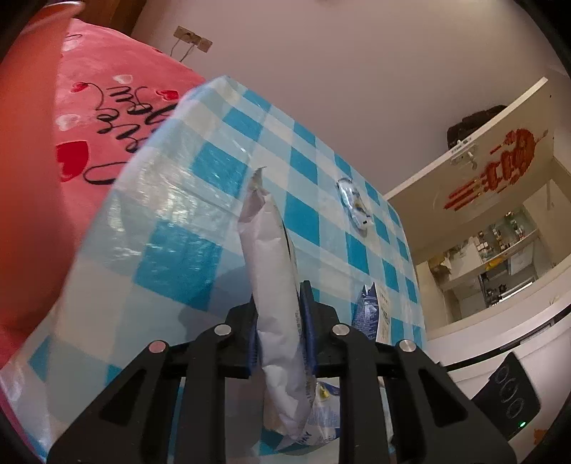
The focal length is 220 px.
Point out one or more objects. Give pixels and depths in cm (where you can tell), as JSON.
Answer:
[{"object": "pink pillow", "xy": [89, 118]}, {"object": "grey-white foil wrapper", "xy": [271, 271], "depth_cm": 9.0}, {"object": "blue-checked table", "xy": [186, 228], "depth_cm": 15.5}, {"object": "white open door", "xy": [481, 167]}, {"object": "blue-white packet", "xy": [371, 306], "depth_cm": 23.0}]

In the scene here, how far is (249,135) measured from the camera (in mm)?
267

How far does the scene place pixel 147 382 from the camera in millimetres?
46

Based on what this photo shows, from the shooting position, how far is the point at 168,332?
11.4 centimetres

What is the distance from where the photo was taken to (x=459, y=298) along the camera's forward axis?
3.09m

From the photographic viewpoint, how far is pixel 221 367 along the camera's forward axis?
0.06 meters

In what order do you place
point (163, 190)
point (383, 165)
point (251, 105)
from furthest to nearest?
point (383, 165)
point (251, 105)
point (163, 190)

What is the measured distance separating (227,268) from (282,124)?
0.29m

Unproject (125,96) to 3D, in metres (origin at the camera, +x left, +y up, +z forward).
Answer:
(0.310, 0.271, 0.284)

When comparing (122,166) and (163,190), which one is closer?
(163,190)

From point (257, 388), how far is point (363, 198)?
40.2cm

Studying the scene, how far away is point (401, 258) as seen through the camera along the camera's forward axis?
1.469 feet

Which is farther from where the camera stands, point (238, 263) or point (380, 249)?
point (380, 249)

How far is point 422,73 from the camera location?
84.8 centimetres

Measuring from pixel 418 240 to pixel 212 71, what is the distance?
6.384 ft

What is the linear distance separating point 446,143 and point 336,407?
167.0cm

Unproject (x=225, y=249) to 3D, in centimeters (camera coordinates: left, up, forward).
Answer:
(4.6, -1.3, 17.1)

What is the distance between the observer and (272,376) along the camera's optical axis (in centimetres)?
7.4
